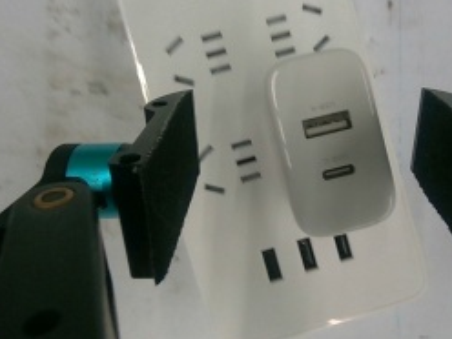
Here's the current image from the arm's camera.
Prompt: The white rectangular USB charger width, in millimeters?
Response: 37

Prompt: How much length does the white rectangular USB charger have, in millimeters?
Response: 67

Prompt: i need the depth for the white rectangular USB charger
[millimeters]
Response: 144

